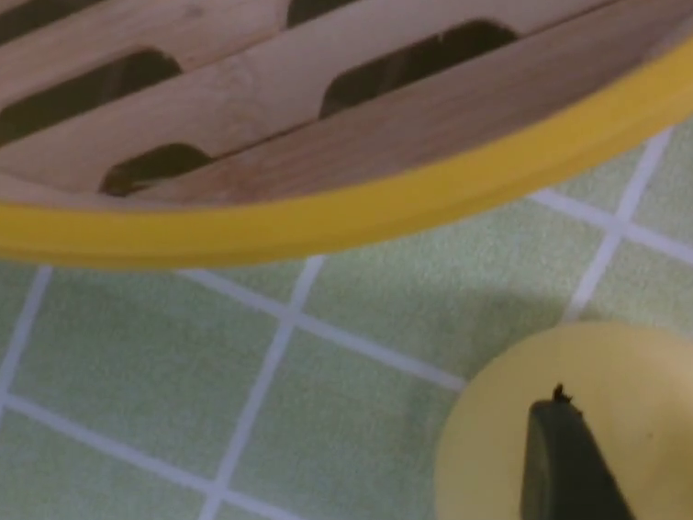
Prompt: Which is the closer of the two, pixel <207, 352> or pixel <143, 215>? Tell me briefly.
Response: Pixel <143, 215>, it seems.

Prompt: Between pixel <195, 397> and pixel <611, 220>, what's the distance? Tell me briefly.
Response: It comes to 8.7 cm.

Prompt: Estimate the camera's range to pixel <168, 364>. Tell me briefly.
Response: Looks like 16.6 cm.

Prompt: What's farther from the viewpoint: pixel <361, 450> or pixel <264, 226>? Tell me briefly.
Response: Probably pixel <361, 450>.

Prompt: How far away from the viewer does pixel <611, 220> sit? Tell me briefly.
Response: The camera is 15.4 cm from pixel <611, 220>.

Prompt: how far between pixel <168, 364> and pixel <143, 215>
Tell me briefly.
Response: Somewhere around 7.4 cm.

